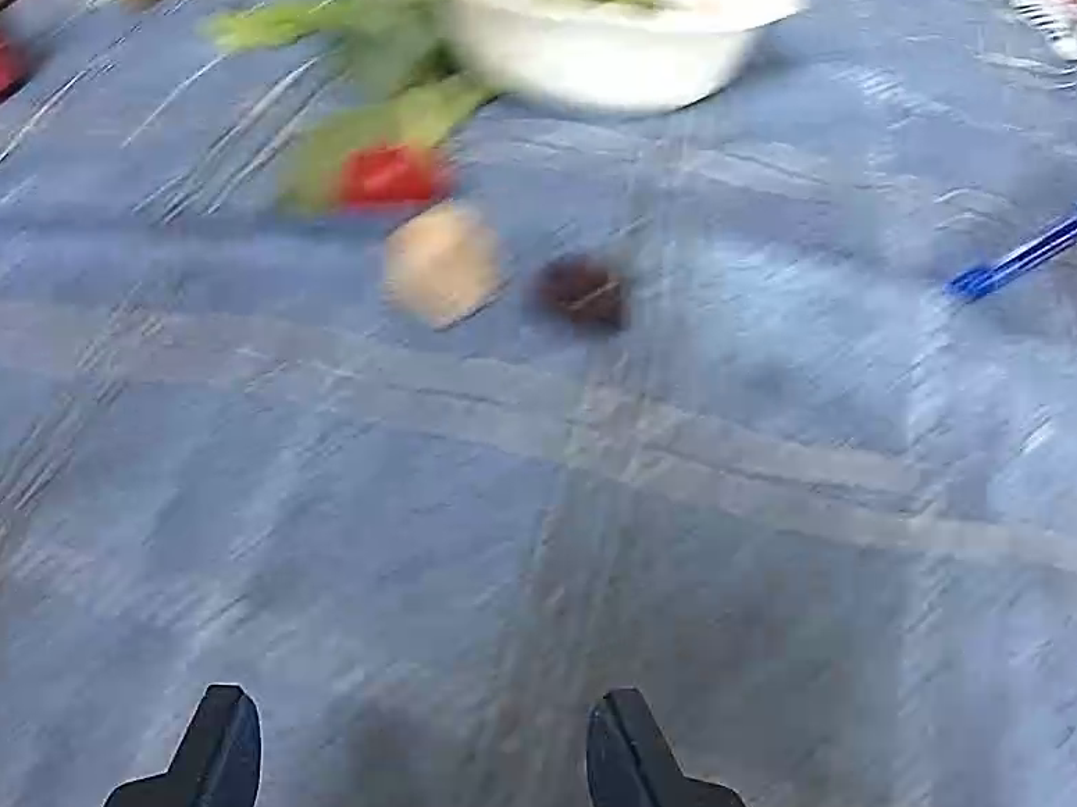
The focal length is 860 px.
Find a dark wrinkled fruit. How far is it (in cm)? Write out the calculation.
Position in the image: (582, 290)
Opposite edges: (532, 284), (628, 300)
Apparent span = sqrt((628 - 532)^2 + (300 - 284)^2) = 97 px
Real span: about 2.6 cm
Depth = focal length * real span / apparent span = 860 * 2.6 / 97 = 23.1 cm
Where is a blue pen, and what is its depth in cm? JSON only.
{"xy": [1042, 245], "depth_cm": 22.6}
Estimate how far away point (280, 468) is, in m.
0.215
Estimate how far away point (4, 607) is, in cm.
20.0
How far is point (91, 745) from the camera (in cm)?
17.6
